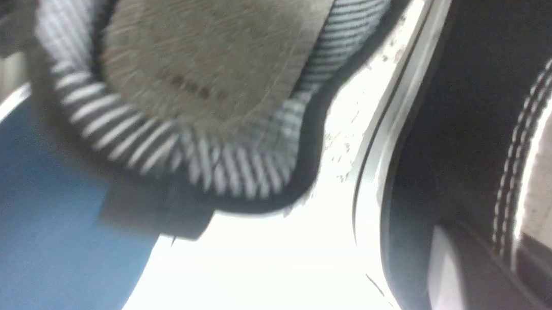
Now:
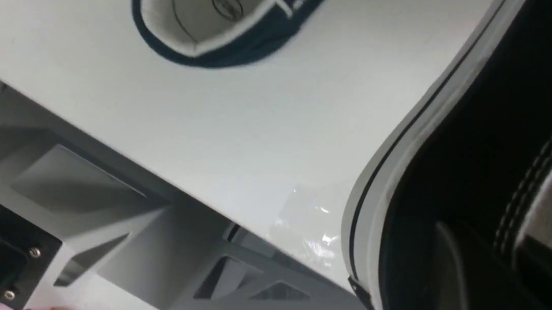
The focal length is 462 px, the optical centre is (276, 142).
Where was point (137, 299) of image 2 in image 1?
out of view
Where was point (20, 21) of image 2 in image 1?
out of view
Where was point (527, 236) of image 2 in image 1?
on the gripper
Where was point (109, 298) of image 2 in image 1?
out of view
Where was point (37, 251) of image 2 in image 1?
out of view
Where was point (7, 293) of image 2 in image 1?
out of view
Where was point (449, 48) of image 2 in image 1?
out of view
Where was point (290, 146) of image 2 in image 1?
out of view
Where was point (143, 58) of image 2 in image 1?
out of view
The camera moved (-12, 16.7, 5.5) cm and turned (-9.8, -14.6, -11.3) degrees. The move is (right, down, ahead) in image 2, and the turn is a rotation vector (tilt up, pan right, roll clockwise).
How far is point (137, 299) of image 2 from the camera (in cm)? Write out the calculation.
Same point in image 1: out of view, so can't triangulate
Estimated depth ≈ 44.8 cm
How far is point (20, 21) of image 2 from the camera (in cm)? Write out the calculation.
Same point in image 1: out of view, so can't triangulate
Estimated depth ≈ 26.0 cm
